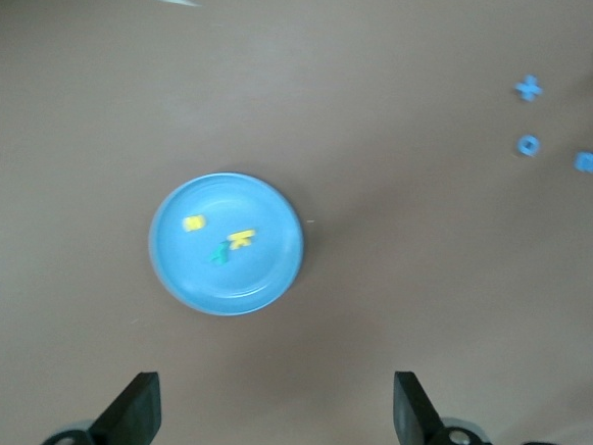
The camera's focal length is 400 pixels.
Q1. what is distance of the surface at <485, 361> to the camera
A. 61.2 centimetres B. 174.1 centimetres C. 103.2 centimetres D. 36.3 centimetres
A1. A

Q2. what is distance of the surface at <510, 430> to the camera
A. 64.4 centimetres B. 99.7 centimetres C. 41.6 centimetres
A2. A

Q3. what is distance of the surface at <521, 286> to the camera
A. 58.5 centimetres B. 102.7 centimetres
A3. A

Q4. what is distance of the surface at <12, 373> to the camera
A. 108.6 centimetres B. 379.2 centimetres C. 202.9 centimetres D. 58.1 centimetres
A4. D

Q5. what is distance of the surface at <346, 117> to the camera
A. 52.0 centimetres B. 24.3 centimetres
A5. A

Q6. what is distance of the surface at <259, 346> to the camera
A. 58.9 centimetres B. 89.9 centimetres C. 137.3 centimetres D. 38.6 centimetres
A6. A

